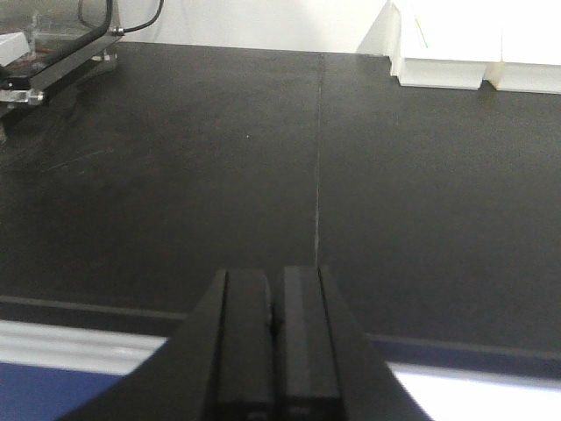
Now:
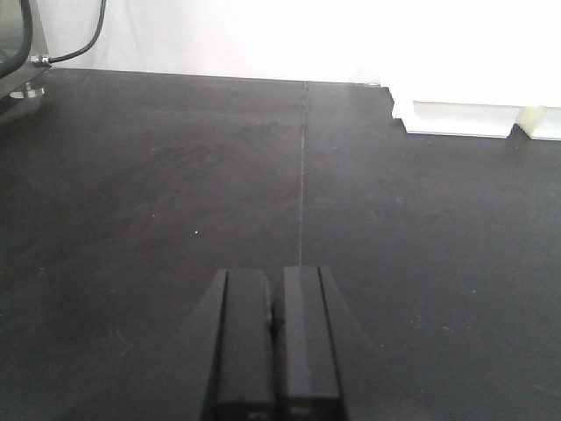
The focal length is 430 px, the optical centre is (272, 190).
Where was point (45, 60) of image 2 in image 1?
[120, 30]
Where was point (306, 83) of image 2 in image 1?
[322, 53]
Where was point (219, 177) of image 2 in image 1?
[257, 109]
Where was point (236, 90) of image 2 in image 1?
[265, 58]
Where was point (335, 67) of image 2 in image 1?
[346, 41]
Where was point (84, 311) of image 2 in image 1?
[180, 171]
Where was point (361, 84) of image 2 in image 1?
[367, 55]
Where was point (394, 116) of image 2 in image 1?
[391, 74]
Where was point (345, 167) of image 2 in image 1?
[351, 105]
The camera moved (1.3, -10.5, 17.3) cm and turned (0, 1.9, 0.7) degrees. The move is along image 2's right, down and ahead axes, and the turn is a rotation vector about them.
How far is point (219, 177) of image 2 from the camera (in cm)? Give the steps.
Same point in image 1: (257, 109)
Lens distortion: small
Without the rotation = (257, 109) rotated by (0, -1.9, -0.7) degrees = (242, 109)
Shift in y = 109 - 177 = -68 px
Pixels from centre = 109 - 190 = -81 px
Depth = (focal length * move down - pixels from centre * move ahead) / shift = (430 * (-10.5) - (-81) * 17.3) / (-68) = (-4515 - (-1401.3)) / (-68) = -3113.7 / (-68) = 45.8 cm
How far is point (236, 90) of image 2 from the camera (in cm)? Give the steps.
Same point in image 1: (265, 58)
Lens distortion: small
Without the rotation = (265, 58) rotated by (0, -1.9, -0.7) degrees = (249, 58)
Shift in y = 58 - 90 = -32 px
Pixels from centre = 58 - 190 = -132 px
Depth = (focal length * move down - pixels from centre * move ahead) / shift = (430 * (-10.5) - (-132) * 17.3) / (-32) = (-4515 - (-2283.6)) / (-32) = -2231.4 / (-32) = 69.7 cm
